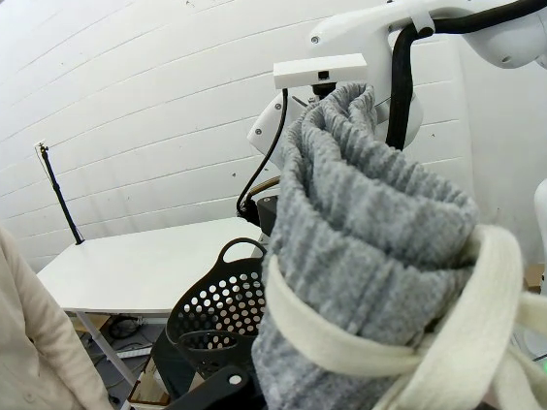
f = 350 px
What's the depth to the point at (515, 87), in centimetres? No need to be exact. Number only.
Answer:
134
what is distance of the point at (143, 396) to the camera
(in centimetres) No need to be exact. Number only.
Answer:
162
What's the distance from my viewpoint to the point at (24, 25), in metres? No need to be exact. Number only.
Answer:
1.53
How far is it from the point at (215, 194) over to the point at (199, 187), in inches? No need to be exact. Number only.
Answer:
4
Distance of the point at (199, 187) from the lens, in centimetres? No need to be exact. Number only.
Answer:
181
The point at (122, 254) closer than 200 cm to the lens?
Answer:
Yes
